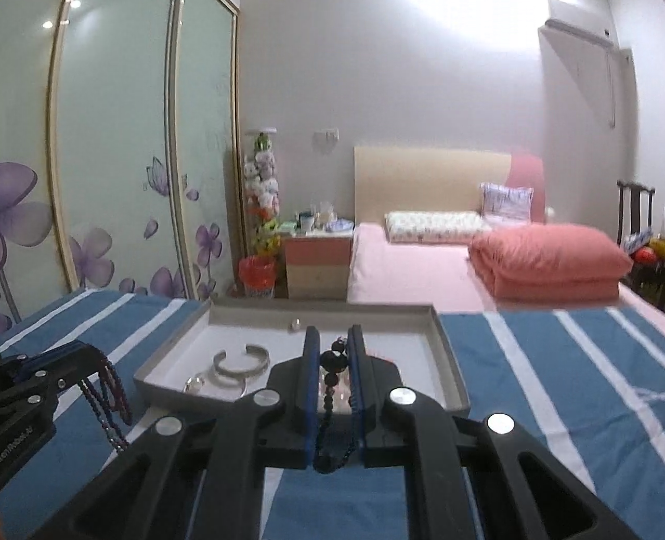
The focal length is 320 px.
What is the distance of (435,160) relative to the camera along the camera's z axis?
2.066 meters

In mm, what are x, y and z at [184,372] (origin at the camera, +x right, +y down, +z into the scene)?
(-173, 122, 335)

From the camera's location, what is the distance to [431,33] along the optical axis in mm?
1799

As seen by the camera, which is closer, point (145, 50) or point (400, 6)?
point (145, 50)

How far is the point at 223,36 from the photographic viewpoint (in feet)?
5.658

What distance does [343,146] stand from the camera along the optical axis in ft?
7.092

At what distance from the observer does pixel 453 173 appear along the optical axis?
2.070m

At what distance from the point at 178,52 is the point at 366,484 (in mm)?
1875

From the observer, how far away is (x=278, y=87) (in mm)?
2056

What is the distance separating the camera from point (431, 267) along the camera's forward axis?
4.865 ft

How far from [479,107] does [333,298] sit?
1.757 m

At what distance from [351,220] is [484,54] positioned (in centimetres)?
168.3

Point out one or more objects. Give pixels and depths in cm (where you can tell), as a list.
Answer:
- dark blue bead strand [331, 377]
- grey shallow tray [168, 350]: 34.0 cm
- silver cuff bangle [240, 361]
- dark red bead strand [106, 396]
- small ring [294, 325]

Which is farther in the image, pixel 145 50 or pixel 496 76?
pixel 496 76

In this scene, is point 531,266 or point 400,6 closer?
point 531,266

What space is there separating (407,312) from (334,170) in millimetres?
1956

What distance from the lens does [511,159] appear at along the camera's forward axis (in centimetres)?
198.9

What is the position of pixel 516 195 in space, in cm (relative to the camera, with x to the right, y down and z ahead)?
(130.3, -51.7, 195.7)
